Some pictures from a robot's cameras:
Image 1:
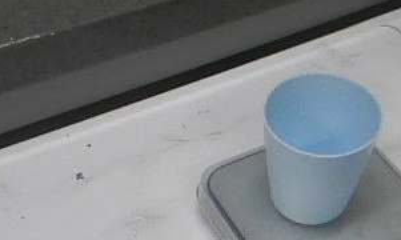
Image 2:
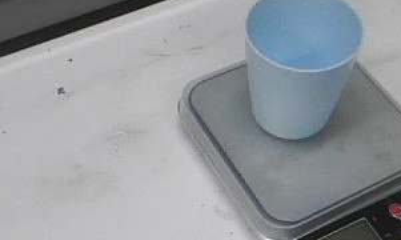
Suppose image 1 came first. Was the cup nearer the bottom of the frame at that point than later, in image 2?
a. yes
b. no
a. yes
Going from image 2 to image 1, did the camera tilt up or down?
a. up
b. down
a. up
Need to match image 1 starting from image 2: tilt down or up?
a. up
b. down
a. up
